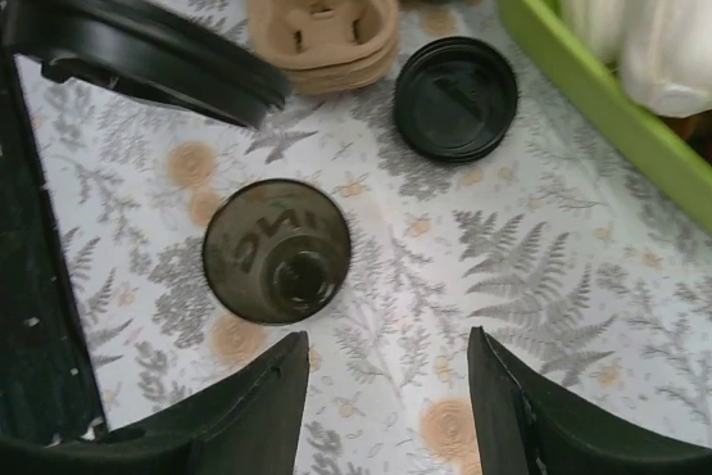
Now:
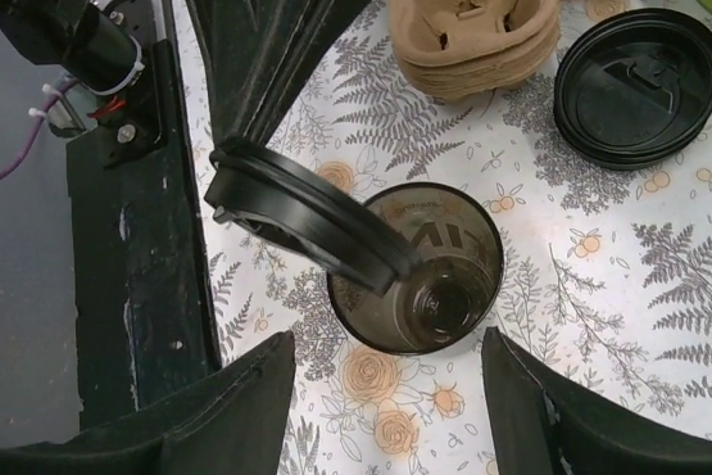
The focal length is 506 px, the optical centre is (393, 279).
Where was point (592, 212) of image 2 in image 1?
[423, 199]
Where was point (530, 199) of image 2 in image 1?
[374, 186]
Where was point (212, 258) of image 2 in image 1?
[66, 233]
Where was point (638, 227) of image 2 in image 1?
[457, 213]
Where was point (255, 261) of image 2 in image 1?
[116, 237]
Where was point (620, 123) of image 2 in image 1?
[444, 129]
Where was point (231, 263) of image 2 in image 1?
[89, 239]
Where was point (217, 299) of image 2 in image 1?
[75, 275]
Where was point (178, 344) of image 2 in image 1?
[34, 321]
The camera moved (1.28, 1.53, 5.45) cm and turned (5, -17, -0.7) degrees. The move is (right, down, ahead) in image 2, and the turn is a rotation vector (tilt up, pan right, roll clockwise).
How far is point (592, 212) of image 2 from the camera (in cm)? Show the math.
Same point in image 1: (423, 199)
Lens distortion: small
Corrected for the turn = (423, 199) rotated by (-5, 17, 0.7) degrees = (581, 242)
Shift in y = 242 − 212 = 30 px
Pixels from centre = 242 − 279 = -37 px
Depth = (focal length × move down − pixels from centre × move ahead) / shift = (506 × 1.53 − (-37) × 5.45) / 30 = (774.18 − (-201.65)) / 30 = 975.83 / 30 = 32.5 cm
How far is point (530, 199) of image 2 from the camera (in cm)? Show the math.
Same point in image 1: (374, 186)
Lens distortion: small
Corrected for the turn = (374, 186) rotated by (-5, 17, 0.7) degrees = (527, 230)
Shift in y = 230 − 199 = 31 px
Pixels from centre = 230 − 279 = -49 px
Depth = (focal length × move down − pixels from centre × move ahead) / shift = (506 × 1.53 − (-49) × 5.45) / 31 = (774.18 − (-267.05)) / 31 = 1041.23 / 31 = 33.6 cm
